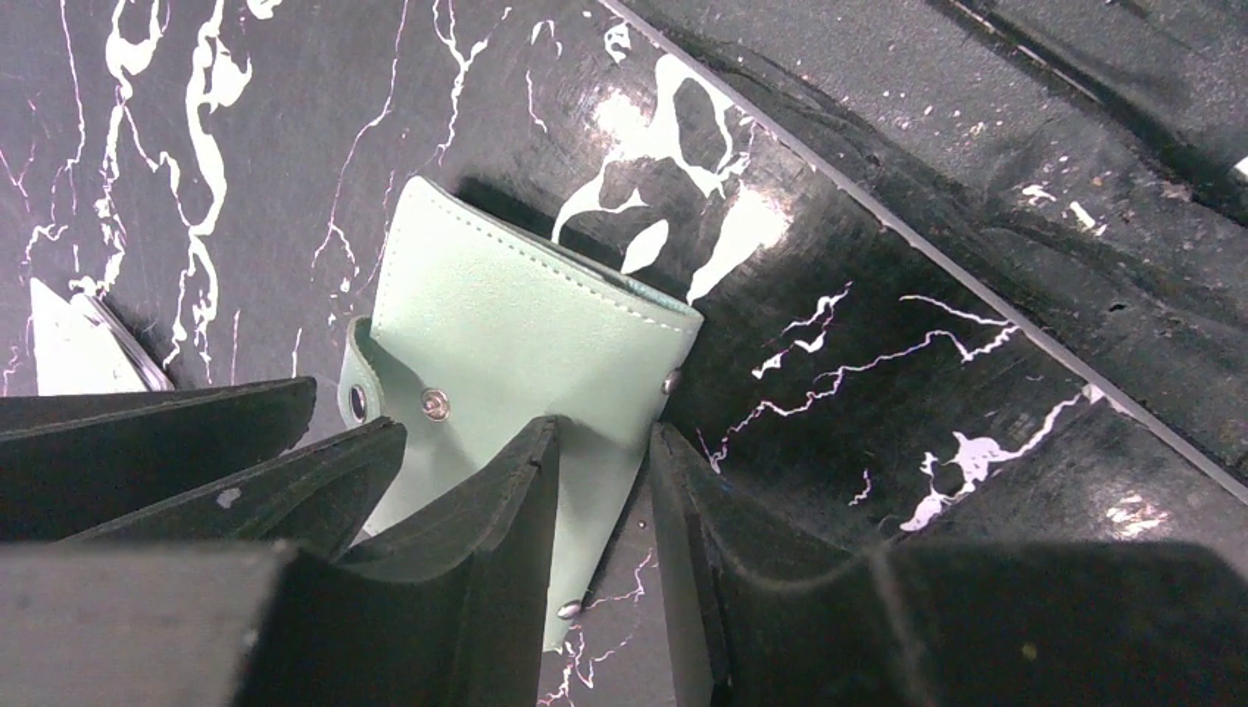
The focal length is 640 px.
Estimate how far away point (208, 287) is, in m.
0.217
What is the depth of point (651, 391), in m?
0.141
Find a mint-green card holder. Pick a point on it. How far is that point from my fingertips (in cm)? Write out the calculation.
Where the fingertips would meet: at (602, 435), depth ~ 14.9 cm
Mint-green card holder: at (515, 317), depth ~ 14.5 cm
Forward = object depth - fingertip depth = 14.5 - 14.9 = -0.4 cm
Right of the fingertips ~ -2.0 cm
Down from the fingertips ~ -2.7 cm
Distance = sqrt(forward**2 + right**2 + down**2) = sqrt((-0.4)**2 + (-2.0)**2 + (-2.7)**2) = 3.4 cm
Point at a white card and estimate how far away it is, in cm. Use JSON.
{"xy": [66, 346], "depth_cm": 25.6}
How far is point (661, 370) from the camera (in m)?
0.139
